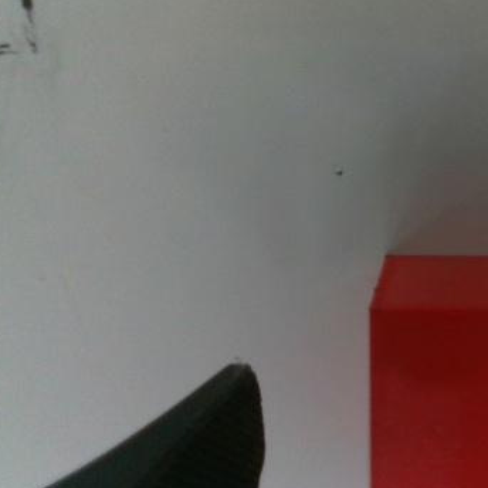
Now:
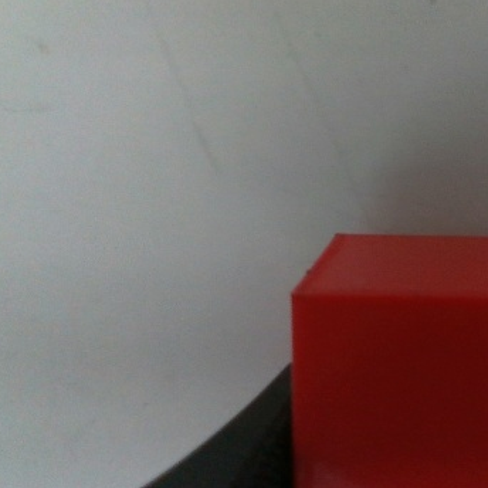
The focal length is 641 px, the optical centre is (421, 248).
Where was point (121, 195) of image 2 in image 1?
out of view
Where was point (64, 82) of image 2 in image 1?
out of view
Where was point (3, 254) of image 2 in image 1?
out of view
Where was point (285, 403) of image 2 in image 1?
on the gripper
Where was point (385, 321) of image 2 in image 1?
moved
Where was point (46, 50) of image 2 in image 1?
out of view
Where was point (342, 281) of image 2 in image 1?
on the gripper
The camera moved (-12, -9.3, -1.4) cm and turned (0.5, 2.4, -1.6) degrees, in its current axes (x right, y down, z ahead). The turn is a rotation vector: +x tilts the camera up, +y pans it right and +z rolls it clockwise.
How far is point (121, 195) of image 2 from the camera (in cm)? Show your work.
Match in image 1: out of view, so can't triangulate
Depth ~ 14.1 cm
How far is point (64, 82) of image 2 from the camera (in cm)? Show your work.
Match in image 1: out of view, so can't triangulate
Depth ~ 13.5 cm
